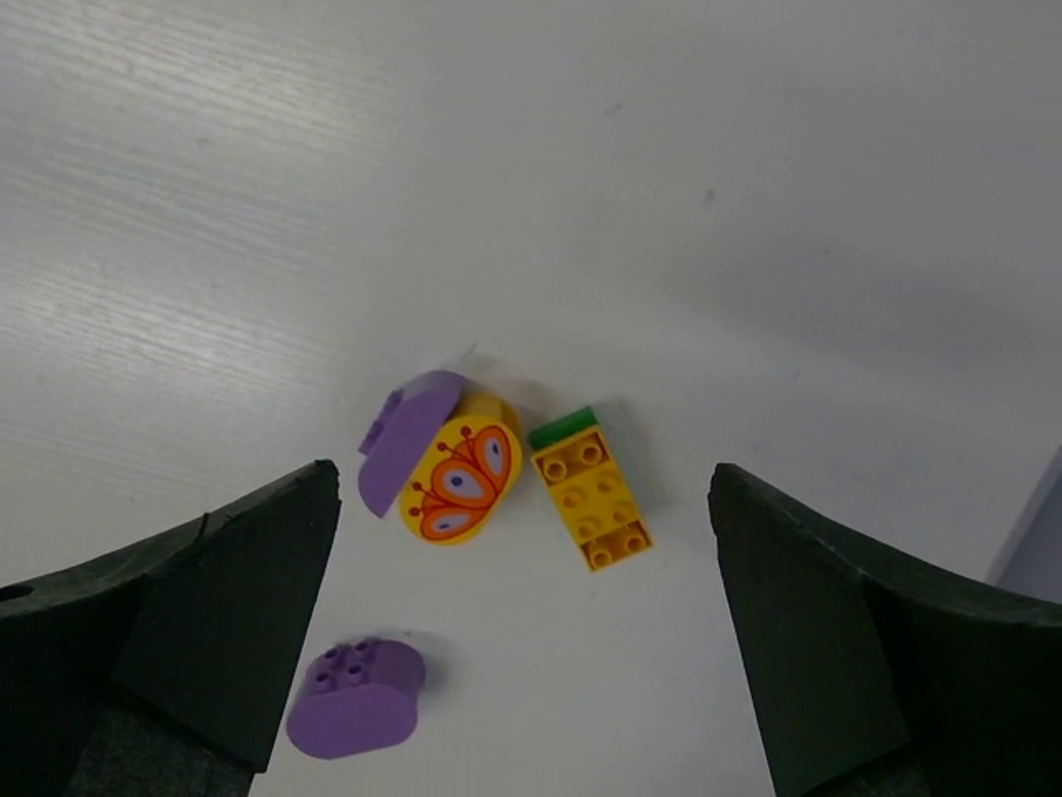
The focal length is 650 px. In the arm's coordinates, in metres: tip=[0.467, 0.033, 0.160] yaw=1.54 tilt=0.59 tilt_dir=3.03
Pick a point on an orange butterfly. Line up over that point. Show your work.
Orange butterfly: pixel (462, 485)
Going straight down, the gripper lands at: (518, 345)
Offset right in the picture ≈ -0.024 m
Offset up in the picture ≈ -0.054 m
Picture right, in the arm's axes = (cos(yaw), sin(yaw)) = (cos(1.54), sin(1.54)) = (0.031, 1.000)
Picture up, in the arm's axes = (-sin(yaw), cos(yaw)) = (-1.000, 0.031)
Move = offset right * picture right + offset up * picture up = -0.024 * (0.031, 1.000) + (-0.054) * (-1.000, 0.031) = (0.053, -0.026) m
Target = tip + move = (0.467, 0.033) + (0.053, -0.026) = (0.520, 0.007) m
Distance to move = sqrt(0.053^2 + (-0.026)^2) = 0.059 m
Already lined up (within 0.02 m)? 0.059 >= 0.02, so no
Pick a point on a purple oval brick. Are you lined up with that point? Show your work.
Purple oval brick: pixel (354, 698)
Going straight down, the gripper lands at: (518, 345)
Offset right in the picture ≈ -0.080 m
Offset up in the picture ≈ -0.162 m
Picture right, in the arm's axes = (cos(yaw), sin(yaw)) = (cos(1.54), sin(1.54)) = (0.031, 1.000)
Picture up, in the arm's axes = (-sin(yaw), cos(yaw)) = (-1.000, 0.031)
Move = offset right * picture right + offset up * picture up = -0.080 * (0.031, 1.000) + (-0.162) * (-1.000, 0.031) = (0.160, -0.085) m
Target = tip + move = (0.467, 0.033) + (0.160, -0.085) = (0.627, -0.052) m
Distance to move = sqrt(0.160^2 + (-0.085)^2) = 0.181 m
Lined up (within 0.02 m)? 0.181 >= 0.02, so no
